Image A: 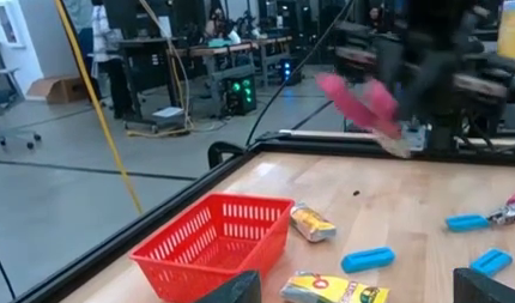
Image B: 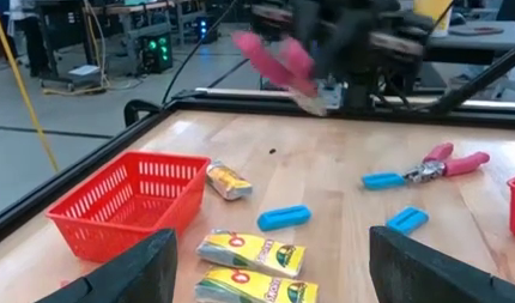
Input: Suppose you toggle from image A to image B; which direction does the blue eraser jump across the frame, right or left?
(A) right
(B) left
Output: B
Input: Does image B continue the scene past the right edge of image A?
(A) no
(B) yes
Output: B
